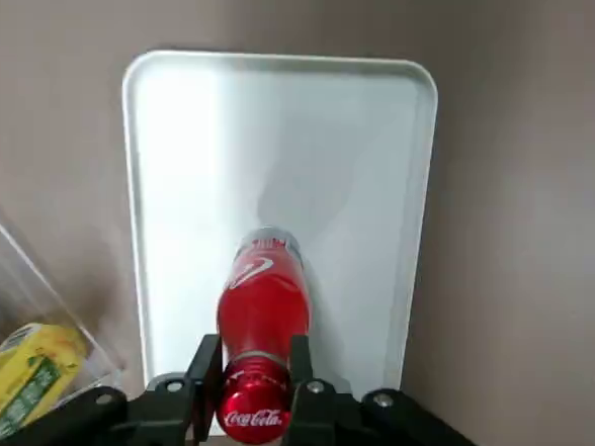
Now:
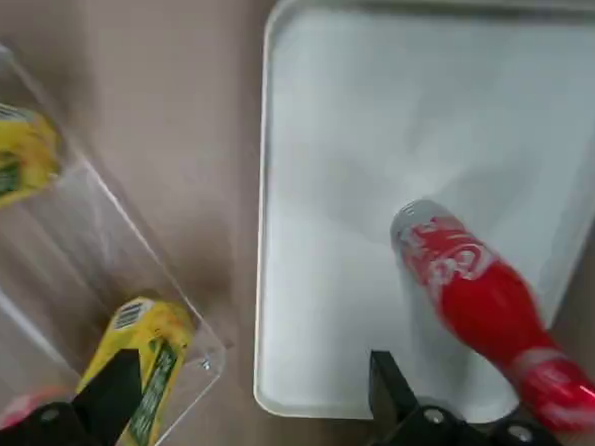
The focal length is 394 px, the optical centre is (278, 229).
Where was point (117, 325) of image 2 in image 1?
[3, 348]
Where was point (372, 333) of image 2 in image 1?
hidden
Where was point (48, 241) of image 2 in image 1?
out of view
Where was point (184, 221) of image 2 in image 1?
[70, 250]
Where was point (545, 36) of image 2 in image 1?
[351, 86]
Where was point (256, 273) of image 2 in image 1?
[140, 294]
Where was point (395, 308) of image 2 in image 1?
hidden
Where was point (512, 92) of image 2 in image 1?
[334, 129]
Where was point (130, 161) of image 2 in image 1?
[17, 198]
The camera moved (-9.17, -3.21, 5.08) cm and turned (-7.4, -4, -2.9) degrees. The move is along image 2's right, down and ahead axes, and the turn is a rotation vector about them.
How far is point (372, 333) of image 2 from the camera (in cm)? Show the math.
In image 1: hidden, so can't triangulate
Estimated depth ≈ 37.5 cm
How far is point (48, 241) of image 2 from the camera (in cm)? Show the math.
In image 1: out of view, so can't triangulate
Estimated depth ≈ 34.1 cm
